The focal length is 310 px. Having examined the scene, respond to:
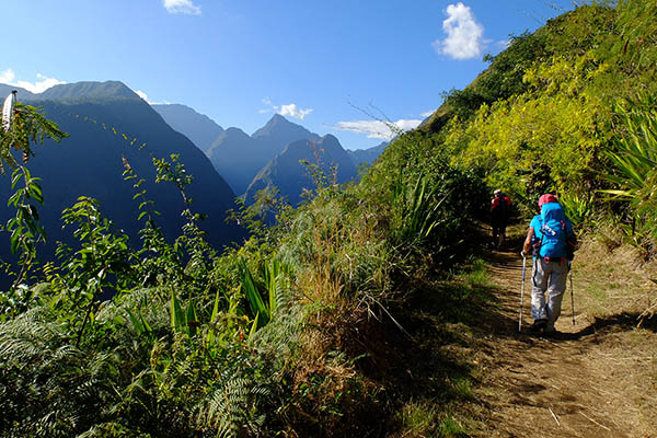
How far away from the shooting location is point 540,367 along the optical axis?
3.14m

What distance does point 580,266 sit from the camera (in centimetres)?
579

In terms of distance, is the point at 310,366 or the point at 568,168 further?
the point at 568,168

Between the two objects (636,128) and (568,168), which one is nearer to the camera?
(636,128)

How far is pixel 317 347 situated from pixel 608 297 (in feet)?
15.1

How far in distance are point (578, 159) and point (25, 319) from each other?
8.19 m

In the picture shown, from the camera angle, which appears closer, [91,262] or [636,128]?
[91,262]

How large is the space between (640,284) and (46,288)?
7281 mm

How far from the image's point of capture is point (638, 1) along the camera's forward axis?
258 centimetres

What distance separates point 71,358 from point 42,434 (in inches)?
14.9

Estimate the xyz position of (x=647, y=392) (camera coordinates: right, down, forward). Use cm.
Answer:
(272, 148, 267)

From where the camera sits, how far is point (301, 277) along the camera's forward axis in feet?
9.93

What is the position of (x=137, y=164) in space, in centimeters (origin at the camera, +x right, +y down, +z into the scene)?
(-3742, -1061, 6131)

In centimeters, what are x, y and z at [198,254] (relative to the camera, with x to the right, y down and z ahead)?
(-159, 44, 383)

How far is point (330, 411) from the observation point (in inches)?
81.2

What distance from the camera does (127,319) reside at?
253 centimetres

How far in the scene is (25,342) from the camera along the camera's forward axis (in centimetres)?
152

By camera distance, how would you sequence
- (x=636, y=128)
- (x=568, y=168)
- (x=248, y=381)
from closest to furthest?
(x=248, y=381)
(x=636, y=128)
(x=568, y=168)

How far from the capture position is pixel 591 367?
3.17 meters

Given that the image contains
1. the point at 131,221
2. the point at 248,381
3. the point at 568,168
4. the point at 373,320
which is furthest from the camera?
the point at 131,221

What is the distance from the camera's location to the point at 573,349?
138 inches

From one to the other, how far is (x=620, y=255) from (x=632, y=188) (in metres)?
1.45

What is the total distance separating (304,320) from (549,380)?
239 centimetres
